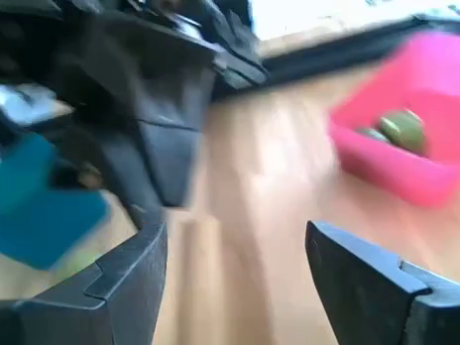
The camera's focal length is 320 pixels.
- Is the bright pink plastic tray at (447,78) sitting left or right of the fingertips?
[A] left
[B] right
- [B] right
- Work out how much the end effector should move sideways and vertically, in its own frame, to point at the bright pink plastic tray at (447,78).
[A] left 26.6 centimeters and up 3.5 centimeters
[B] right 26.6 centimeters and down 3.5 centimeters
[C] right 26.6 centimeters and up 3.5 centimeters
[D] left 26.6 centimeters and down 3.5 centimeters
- [C] right 26.6 centimeters and up 3.5 centimeters
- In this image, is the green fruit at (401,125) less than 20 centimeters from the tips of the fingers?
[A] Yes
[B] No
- [B] No
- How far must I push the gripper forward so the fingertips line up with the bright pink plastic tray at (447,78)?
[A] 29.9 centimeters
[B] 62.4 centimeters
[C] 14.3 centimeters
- [A] 29.9 centimeters
